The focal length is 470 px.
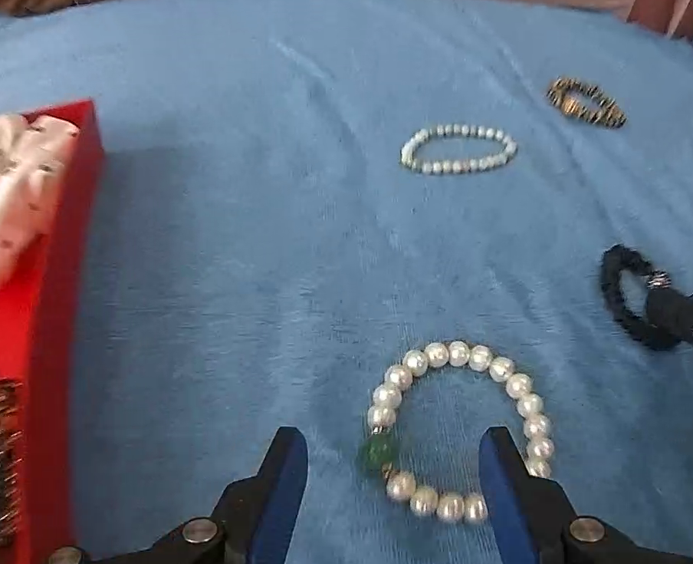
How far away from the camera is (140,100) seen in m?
0.260

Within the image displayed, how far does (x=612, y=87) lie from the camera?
0.347 metres

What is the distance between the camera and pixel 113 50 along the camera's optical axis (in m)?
0.302

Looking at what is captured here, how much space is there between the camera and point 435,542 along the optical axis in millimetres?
132

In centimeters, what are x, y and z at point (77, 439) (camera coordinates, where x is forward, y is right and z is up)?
(14.1, -9.7, -5.3)

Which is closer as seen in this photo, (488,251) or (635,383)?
(635,383)

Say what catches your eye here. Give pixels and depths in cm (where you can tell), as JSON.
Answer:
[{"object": "big pearl bracelet", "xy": [460, 429]}, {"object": "red box", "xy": [46, 295], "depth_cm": 13.8}, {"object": "small pearl bracelet", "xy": [458, 150]}]

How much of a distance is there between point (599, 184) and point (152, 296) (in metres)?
0.254

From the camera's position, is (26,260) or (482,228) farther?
(482,228)

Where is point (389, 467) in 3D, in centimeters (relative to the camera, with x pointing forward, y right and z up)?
(14.7, 1.3, -6.1)

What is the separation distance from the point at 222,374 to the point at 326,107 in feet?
0.571

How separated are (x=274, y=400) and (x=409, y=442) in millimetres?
49

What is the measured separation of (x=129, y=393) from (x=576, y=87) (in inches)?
14.36

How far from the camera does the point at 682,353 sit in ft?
0.614

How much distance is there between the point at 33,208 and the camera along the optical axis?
15.6cm

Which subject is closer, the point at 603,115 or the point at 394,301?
the point at 394,301

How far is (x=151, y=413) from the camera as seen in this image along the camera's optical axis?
0.495 ft

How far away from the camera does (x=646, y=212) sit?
9.77 inches
